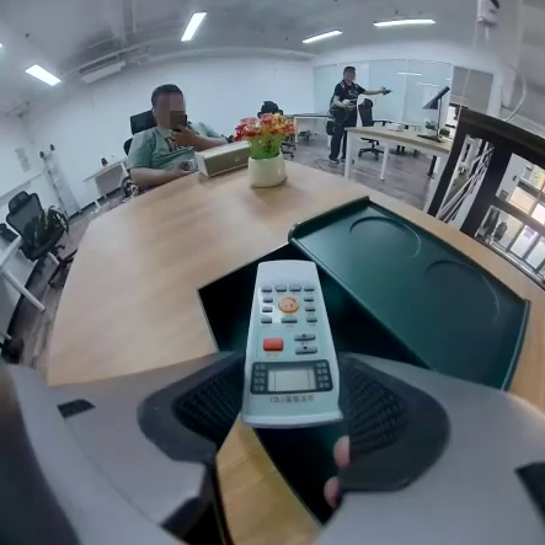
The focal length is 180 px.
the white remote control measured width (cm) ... 5
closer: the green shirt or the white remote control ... white remote control
